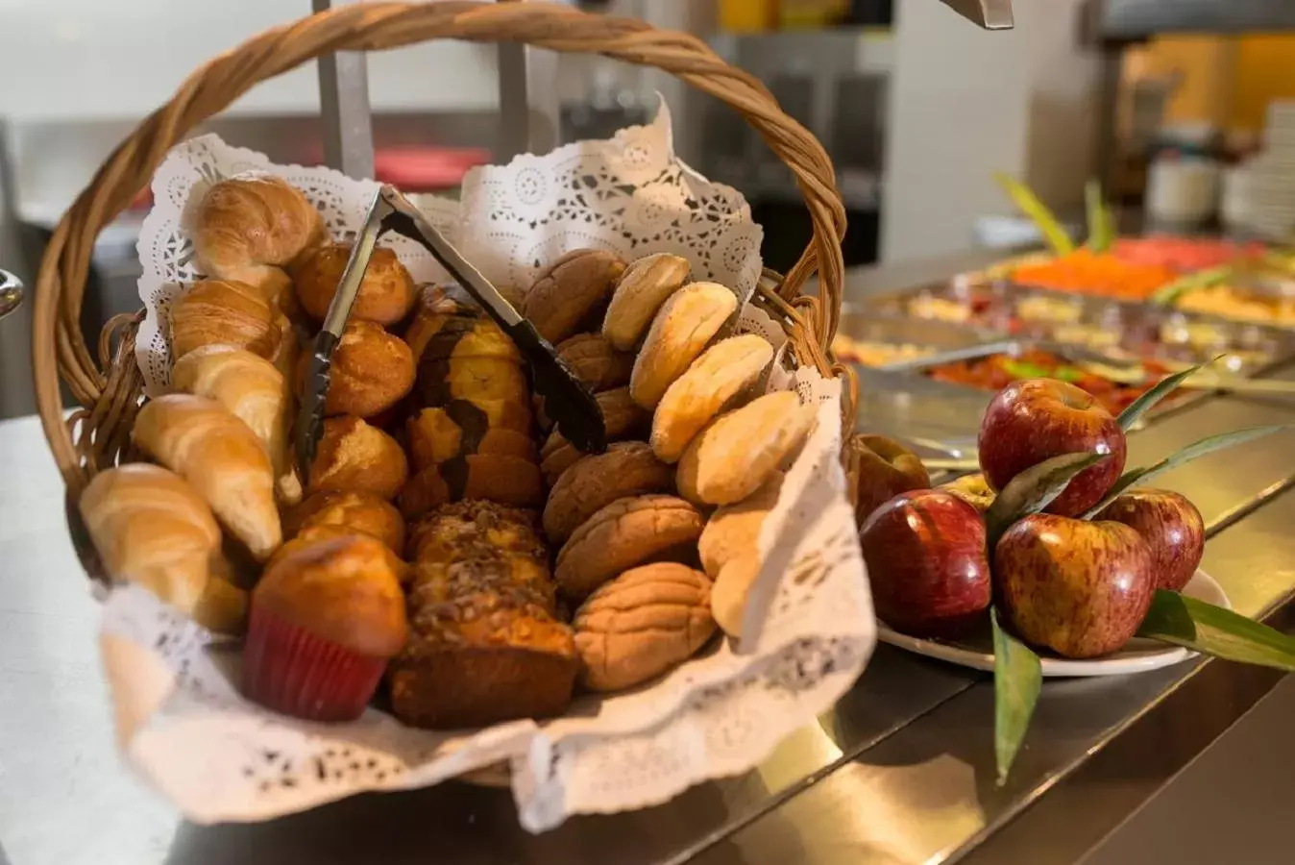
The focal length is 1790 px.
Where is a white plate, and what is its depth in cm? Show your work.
Pixel: (1063, 667)
Endpoints: (882, 641), (1229, 607)
Size in pixels = sqrt((1229 - 882)^2 + (641 - 607)^2) = 349 px
Actual size ≈ 17.6 cm
Depth = focal length * actual size / size in pixels = 1790 * 17.6 / 349 = 90.3 cm
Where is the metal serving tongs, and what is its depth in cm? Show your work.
Pixel: (476, 285)
Endpoints: (337, 287), (596, 402)
Size in pixels = sqrt((596 - 337)^2 + (402 - 287)^2) = 283 px
Actual size ≈ 14.8 cm
Depth = focal length * actual size / size in pixels = 1790 * 14.8 / 283 = 93.6 cm
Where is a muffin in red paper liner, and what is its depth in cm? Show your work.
Pixel: (324, 629)
Endpoints: (282, 712), (369, 537)
Size in pixels = sqrt((369 - 282)^2 + (712 - 537)^2) = 195 px
Actual size ≈ 8.6 cm
Depth = focal length * actual size / size in pixels = 1790 * 8.6 / 195 = 78.9 cm
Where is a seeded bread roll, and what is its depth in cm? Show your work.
Pixel: (482, 625)
Endpoints: (479, 503), (482, 726)
Size in pixels = sqrt((482 - 479)^2 + (726 - 503)^2) = 223 px
Actual size ≈ 10.0 cm
Depth = focal length * actual size / size in pixels = 1790 * 10.0 / 223 = 80.3 cm
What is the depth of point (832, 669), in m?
0.77
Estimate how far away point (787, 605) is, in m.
0.79
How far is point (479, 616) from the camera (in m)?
0.81
